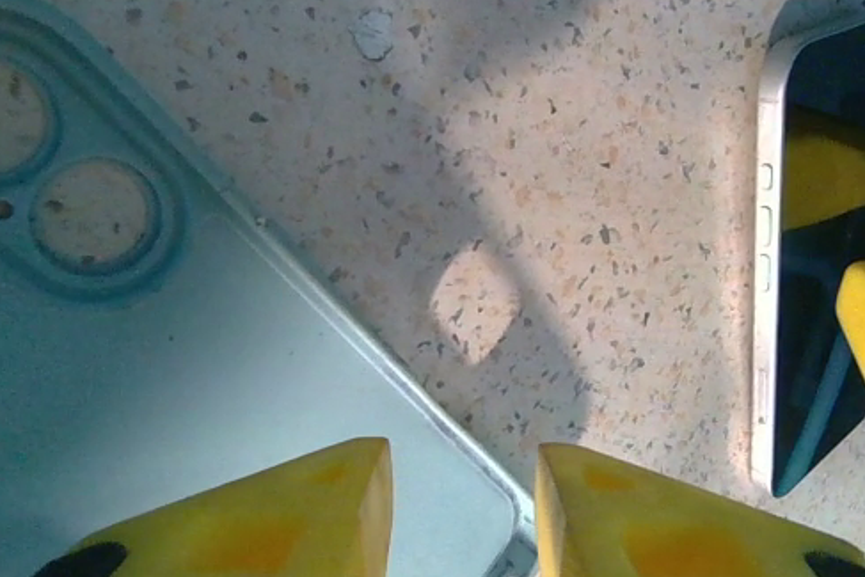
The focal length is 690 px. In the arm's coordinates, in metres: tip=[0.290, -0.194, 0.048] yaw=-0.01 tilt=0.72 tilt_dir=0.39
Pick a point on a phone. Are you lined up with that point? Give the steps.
Phone: at (833, 82)
Spot straight below the gripper: (332, 384)
Gap right in the image ~ 0.148 m
Gap up in the image ~ 0.051 m
Image right, in the arm's axes = (cos(yaw), sin(yaw)) = (cos(-0.01), sin(-0.01)) = (1.000, -0.010)
Image up, in the arm's axes = (-sin(yaw), cos(yaw)) = (0.010, 1.000)
Move = gap right * image right + gap up * image up = 0.148 * (1.000, -0.010) + 0.051 * (0.010, 1.000) = (0.149, 0.050) m
Target = tip + move = (0.290, -0.194) + (0.149, 0.050) = (0.439, -0.144) m
Length of the move = sqrt(0.149**2 + 0.050**2) = 0.157 m
Lined up (within 0.02 m)? 0.157 >= 0.02, so no
